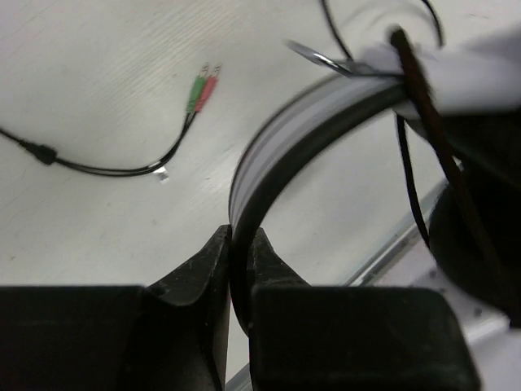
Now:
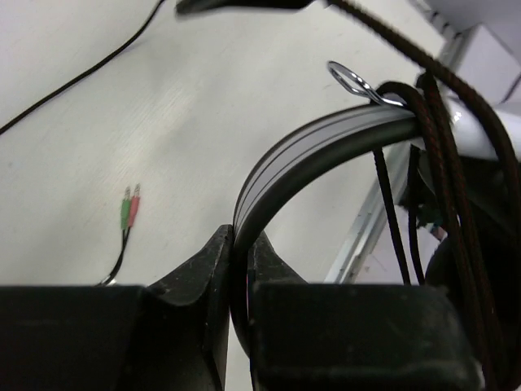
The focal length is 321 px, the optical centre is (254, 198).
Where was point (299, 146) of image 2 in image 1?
moved
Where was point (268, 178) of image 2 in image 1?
moved
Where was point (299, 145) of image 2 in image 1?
moved
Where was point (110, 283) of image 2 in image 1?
[157, 171]
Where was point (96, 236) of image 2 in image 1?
[155, 111]
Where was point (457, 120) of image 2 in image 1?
moved
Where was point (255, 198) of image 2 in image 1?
moved
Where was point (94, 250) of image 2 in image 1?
[149, 126]
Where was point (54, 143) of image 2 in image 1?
out of view
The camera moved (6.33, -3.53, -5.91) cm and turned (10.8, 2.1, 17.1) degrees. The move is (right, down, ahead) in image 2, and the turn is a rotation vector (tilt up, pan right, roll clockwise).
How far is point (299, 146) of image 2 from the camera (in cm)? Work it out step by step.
In image 1: it moved, so can't triangulate
Depth by eye ≈ 10.3 cm
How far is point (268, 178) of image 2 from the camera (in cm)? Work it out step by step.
In image 1: it moved, so can't triangulate
Depth by eye ≈ 10.6 cm
